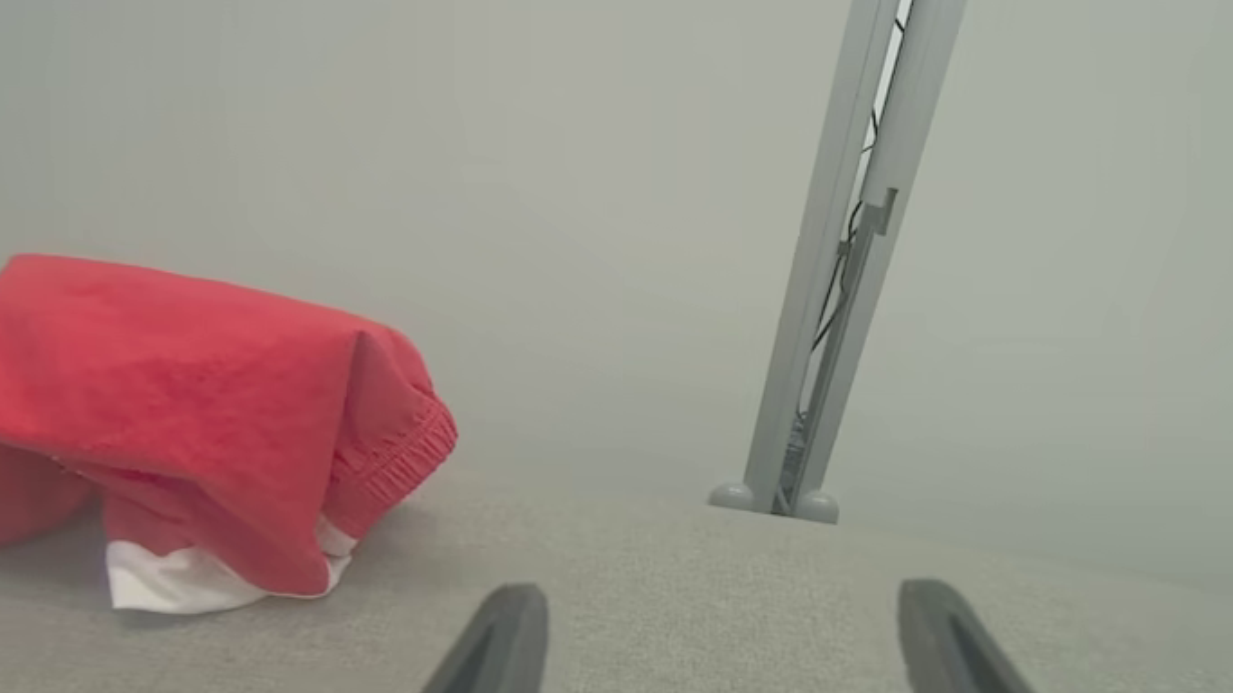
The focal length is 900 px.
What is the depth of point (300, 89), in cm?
62.4
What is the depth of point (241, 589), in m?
0.323
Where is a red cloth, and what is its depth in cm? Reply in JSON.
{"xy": [212, 403], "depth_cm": 28.1}
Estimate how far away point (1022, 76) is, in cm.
63.1
